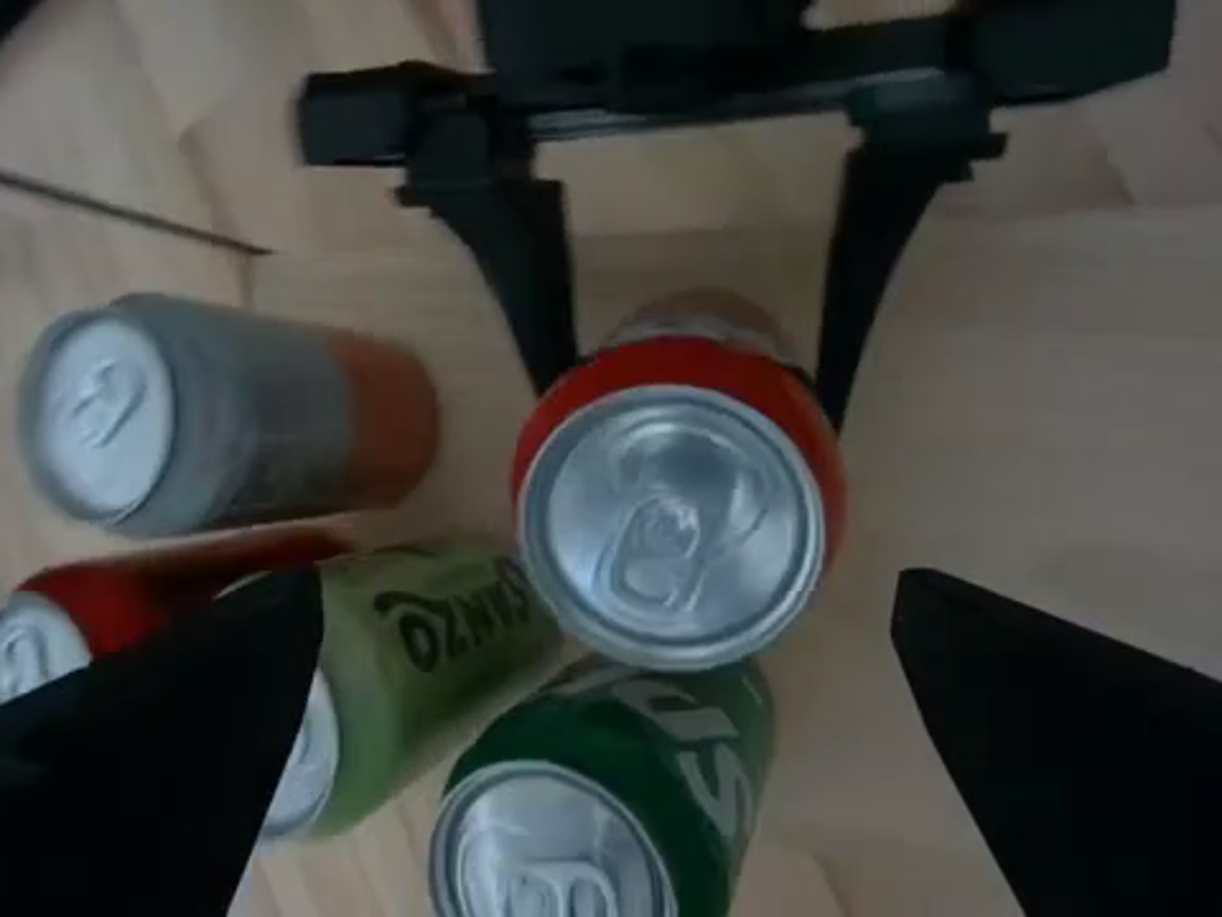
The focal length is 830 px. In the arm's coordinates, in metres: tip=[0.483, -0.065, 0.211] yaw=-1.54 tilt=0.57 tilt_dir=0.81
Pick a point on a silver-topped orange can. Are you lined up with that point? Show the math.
Silver-topped orange can: pixel (141, 419)
Where the gripper would land: (694, 582)
Gap right in the image ≈ -0.131 m
Gap up in the image ≈ 0.034 m
Image right, in the arm's axes = (cos(yaw), sin(yaw)) = (cos(-1.54), sin(-1.54)) = (0.031, -1.000)
Image up, in the arm's axes = (-sin(yaw), cos(yaw)) = (1.000, 0.031)
Move = gap right × image right + gap up × image up = -0.131 × (0.031, -1.000) + 0.034 × (1.000, 0.031) = (0.030, 0.132) m
Target = tip + move = (0.483, -0.065) + (0.030, 0.132) = (0.513, 0.067) m
Distance to move = √(0.030² + 0.132²) = 0.135 m
Lined up (within 0.02 m)? 0.135 ≥ 0.02, so no
